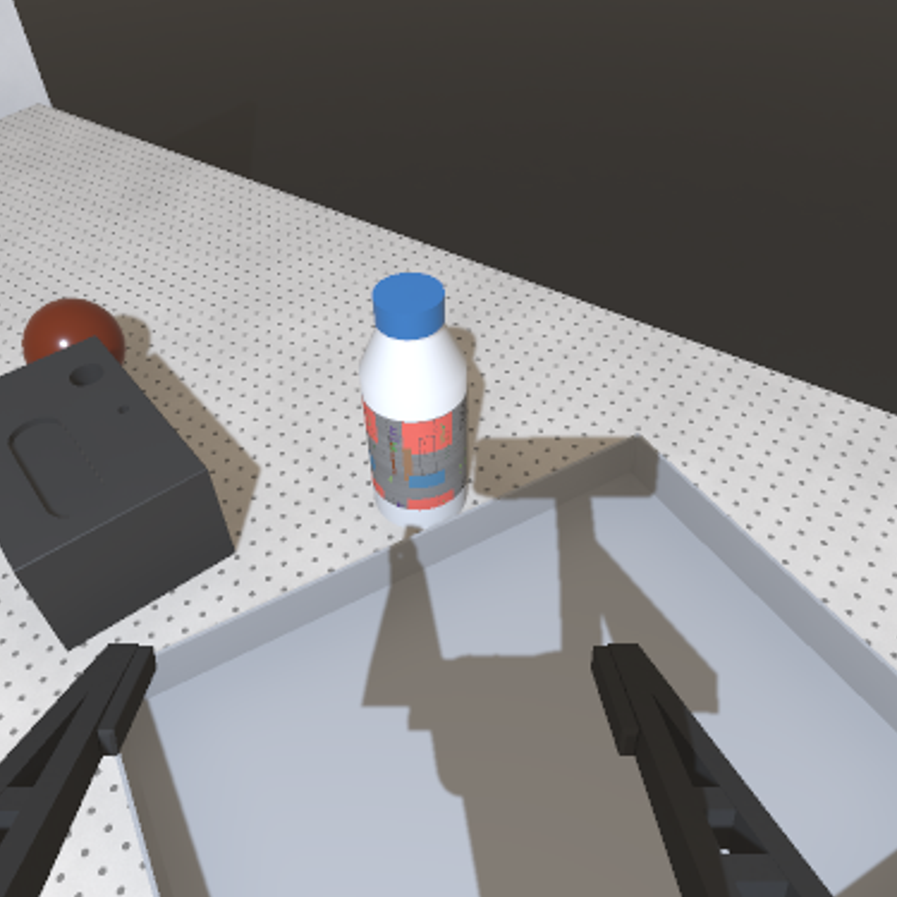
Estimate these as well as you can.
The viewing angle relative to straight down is 44°.
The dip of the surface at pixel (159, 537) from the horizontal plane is 90°.
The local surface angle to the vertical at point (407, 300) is 89°.
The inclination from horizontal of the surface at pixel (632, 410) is 0°.
